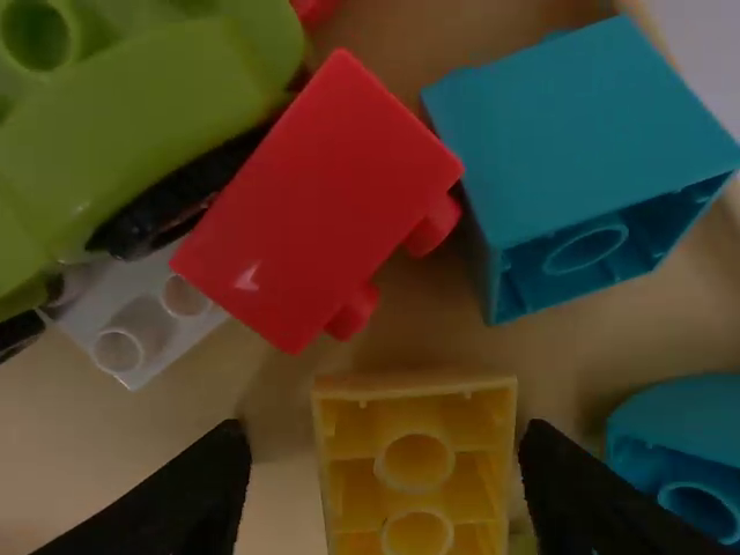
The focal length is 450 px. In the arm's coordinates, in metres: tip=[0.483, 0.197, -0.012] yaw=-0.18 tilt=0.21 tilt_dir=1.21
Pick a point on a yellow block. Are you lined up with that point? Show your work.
Yellow block: pixel (416, 461)
Spot straight below the gripper: (382, 445)
Offset right in the image ≈ 0.006 m
Offset up in the image ≈ 0.006 m (measured in the arm's xy plane; from this camera angle, the point appears below the landing spot)
Image right, in the arm's axes = (cos(yaw), sin(yaw)) = (cos(-0.18), sin(-0.18)) = (0.984, -0.179)
Image up, in the arm's axes = (-sin(yaw), cos(yaw)) = (0.179, 0.984)
Move = offset right × image right + offset up × image up = 0.006 × (0.984, -0.179) + 0.006 × (0.179, 0.984) = (0.007, 0.005) m
Goal = tip + move = (0.483, 0.197) + (0.007, 0.005) = (0.490, 0.202) m
Distance to move = √(0.007² + 0.005²) = 0.009 m
Lined up (within 0.02 m)? 0.009 < 0.02, so yes
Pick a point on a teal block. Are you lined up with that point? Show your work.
Teal block: pixel (572, 139)
Spot straight below the gripper: (382, 445)
Offset right in the image ≈ 0.025 m
Offset up in the image ≈ 0.059 m
Image right, in the arm's axes = (cos(yaw), sin(yaw)) = (cos(-0.18), sin(-0.18)) = (0.984, -0.179)
Image up, in the arm's axes = (-sin(yaw), cos(yaw)) = (0.179, 0.984)
Move = offset right × image right + offset up × image up = 0.025 × (0.984, -0.179) + 0.059 × (0.179, 0.984) = (0.035, 0.054) m
Goal = tip + move = (0.483, 0.197) + (0.035, 0.054) = (0.518, 0.251) m
Distance to move = √(0.035² + 0.054²) = 0.064 m
Lined up (within 0.02 m)? 0.064 ≥ 0.02, so no
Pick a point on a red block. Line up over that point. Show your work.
Red block: pixel (325, 202)
Spot straight below the gripper: (382, 445)
Offset right in the image ≈ -0.007 m
Offset up in the image ≈ 0.053 m
Image right, in the arm's axes = (cos(yaw), sin(yaw)) = (cos(-0.18), sin(-0.18)) = (0.984, -0.179)
Image up, in the arm's axes = (-sin(yaw), cos(yaw)) = (0.179, 0.984)
Move = offset right × image right + offset up × image up = -0.007 × (0.984, -0.179) + 0.053 × (0.179, 0.984) = (0.003, 0.053) m
Goal = tip + move = (0.483, 0.197) + (0.003, 0.053) = (0.486, 0.250) m
Distance to move = √(0.003² + 0.053²) = 0.053 m
Lined up before the move (within 0.02 m)? 0.053 ≥ 0.02, so no
